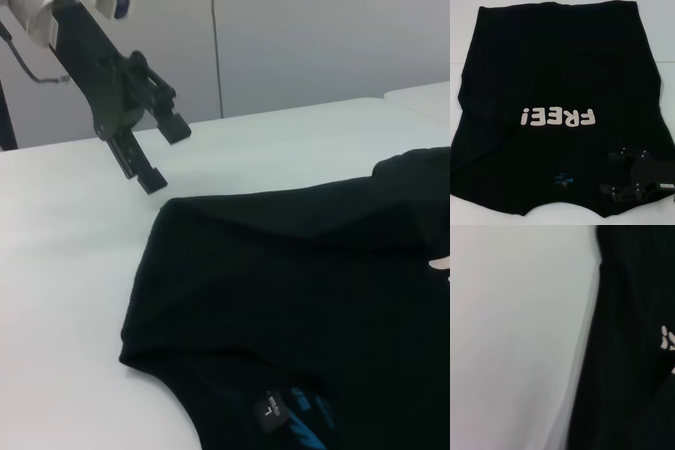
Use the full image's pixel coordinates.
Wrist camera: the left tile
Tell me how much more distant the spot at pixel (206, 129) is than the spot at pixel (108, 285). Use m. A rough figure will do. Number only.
0.32
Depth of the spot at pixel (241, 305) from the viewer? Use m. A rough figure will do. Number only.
0.36
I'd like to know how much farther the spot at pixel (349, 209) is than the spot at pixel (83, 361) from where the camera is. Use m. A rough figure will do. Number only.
0.13
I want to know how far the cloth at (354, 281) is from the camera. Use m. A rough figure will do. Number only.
0.37
